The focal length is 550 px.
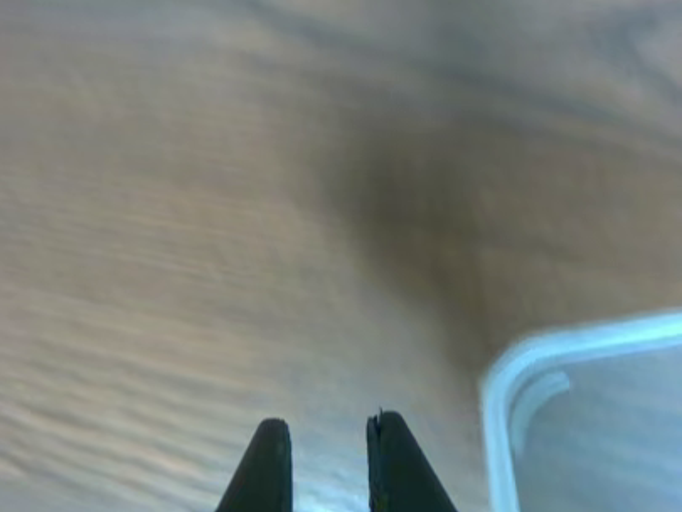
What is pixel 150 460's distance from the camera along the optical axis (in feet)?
0.80

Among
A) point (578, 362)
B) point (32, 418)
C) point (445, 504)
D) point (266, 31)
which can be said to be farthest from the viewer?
point (266, 31)

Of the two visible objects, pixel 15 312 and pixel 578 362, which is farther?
pixel 15 312

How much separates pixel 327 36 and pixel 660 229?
182 mm

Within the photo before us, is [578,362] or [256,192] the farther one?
[256,192]

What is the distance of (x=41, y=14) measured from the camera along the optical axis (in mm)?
290

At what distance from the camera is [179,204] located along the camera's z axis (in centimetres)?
26.3

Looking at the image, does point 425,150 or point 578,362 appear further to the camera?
point 425,150

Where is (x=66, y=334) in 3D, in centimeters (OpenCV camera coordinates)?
(-12.7, 3.6, 25.8)

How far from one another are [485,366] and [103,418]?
17.2cm

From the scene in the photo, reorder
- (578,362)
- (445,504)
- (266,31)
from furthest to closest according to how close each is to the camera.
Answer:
(266,31) → (578,362) → (445,504)

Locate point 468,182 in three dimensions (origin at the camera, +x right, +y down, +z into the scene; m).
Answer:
(0.059, -0.034, 0.251)

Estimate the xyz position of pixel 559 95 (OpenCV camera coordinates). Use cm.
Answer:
(10.4, -7.6, 25.3)

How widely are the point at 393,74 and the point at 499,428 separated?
0.17 metres

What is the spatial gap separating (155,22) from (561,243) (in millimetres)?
229

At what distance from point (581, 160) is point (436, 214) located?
7.1cm

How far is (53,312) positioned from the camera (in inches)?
10.24

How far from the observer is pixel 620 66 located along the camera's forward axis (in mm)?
253

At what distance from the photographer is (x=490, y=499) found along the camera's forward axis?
22.7 cm

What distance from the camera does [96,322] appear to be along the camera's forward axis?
0.844ft

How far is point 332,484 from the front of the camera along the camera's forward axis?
23.4 cm

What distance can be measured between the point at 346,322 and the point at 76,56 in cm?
19.6

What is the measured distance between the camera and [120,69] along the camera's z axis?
279 millimetres
